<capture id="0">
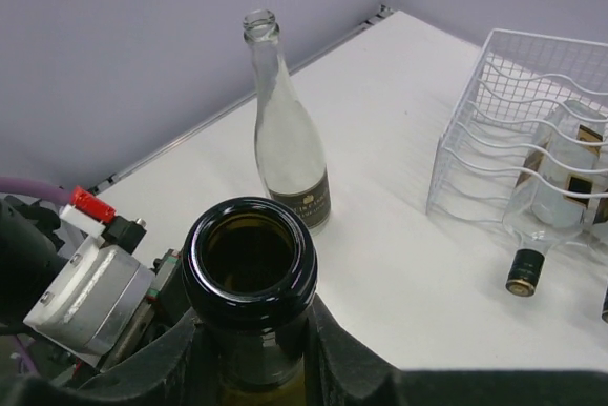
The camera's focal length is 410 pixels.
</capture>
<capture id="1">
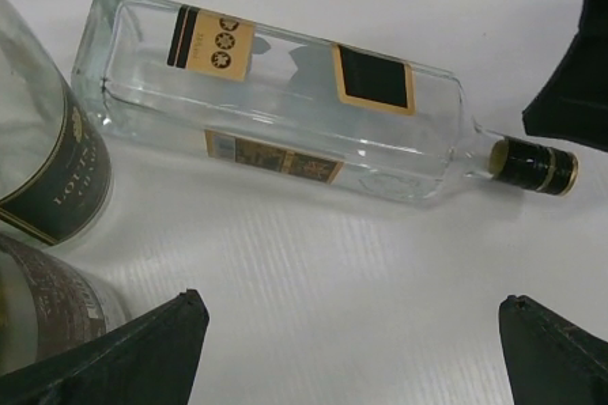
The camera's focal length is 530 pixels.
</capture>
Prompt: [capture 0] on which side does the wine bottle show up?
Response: right

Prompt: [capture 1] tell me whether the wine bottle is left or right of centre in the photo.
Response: left

